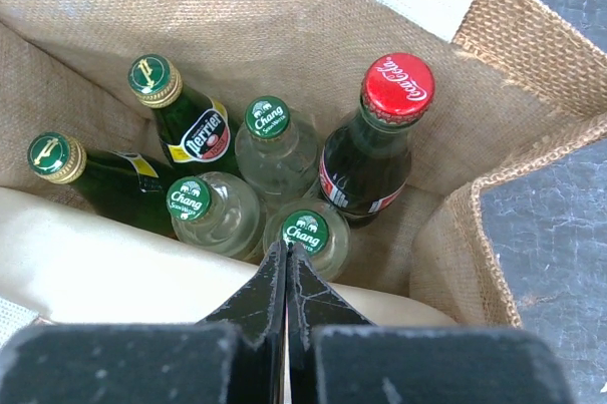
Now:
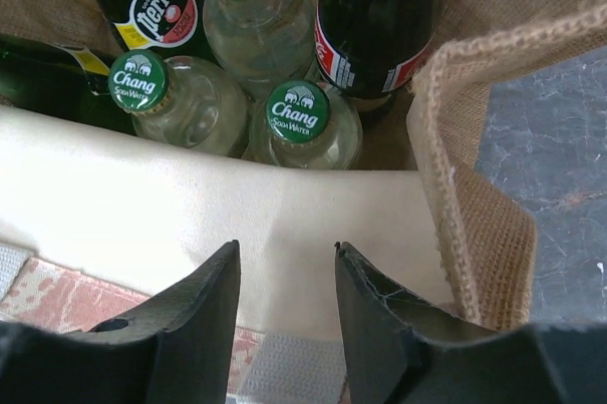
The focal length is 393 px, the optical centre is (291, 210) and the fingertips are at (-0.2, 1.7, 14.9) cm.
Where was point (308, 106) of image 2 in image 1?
[313, 230]
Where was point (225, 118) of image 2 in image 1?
[245, 222]
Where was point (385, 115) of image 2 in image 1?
[370, 222]
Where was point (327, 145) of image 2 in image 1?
[324, 254]
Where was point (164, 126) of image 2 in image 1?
[197, 228]
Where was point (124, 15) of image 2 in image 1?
[177, 141]
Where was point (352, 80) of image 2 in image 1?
[346, 204]
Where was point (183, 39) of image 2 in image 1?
[216, 156]
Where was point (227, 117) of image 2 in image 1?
[247, 221]
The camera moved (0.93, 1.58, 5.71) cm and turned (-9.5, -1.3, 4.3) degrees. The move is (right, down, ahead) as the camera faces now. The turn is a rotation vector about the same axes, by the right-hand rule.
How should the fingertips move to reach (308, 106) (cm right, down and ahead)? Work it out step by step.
In image 1: (313, 230)
Lens distortion: small
Corrected for the turn = (313, 230) rotated by (9.5, 1.3, -4.3) degrees = (321, 163)
Parallax in y = 163 - 106 = 57 px
Pixels from centre = 163 - 210 = -47 px
Depth = (focal length · move down - pixels from centre · move ahead) / parallax = (393 · 1.58 - (-47) · 5.71) / 57 = (620.94 - (-268.37)) / 57 = 889.31 / 57 = 15.6 cm
Right of the camera = (x - centre x) · depth / focal length = (308 - 291) · 15.6 / 393 = 0.7 cm
Down from the camera = (y - centre y) · depth / focal length = (106 - 210) · 15.6 / 393 = -4.1 cm
Offset = (right, down, depth) - fingertips = (0.7, -4.1, 15.6) - (-0.2, 1.7, 14.9) = (0.9, -5.8, 0.7) cm
Is that point where the fingertips would close? no
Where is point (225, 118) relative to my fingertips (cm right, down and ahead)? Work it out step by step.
In image 1: (245, 222)
Lens distortion: small
Corrected for the turn = (245, 222) rotated by (9.5, 1.3, -4.3) degrees = (252, 160)
Parallax in y = 160 - 118 = 42 px
Pixels from centre = 160 - 210 = -50 px
Depth = (focal length · move down - pixels from centre · move ahead) / parallax = (393 · 1.58 - (-50) · 5.71) / 42 = (620.94 - (-285.5)) / 42 = 906.44 / 42 = 21.6 cm
Right of the camera = (x - centre x) · depth / focal length = (225 - 291) · 21.6 / 393 = -3.6 cm
Down from the camera = (y - centre y) · depth / focal length = (118 - 210) · 21.6 / 393 = -5.1 cm
Offset = (right, down, depth) - fingertips = (-3.6, -5.1, 21.6) - (-0.2, 1.7, 14.9) = (-3.4, -6.8, 6.7) cm
Is that point where the fingertips would close? no
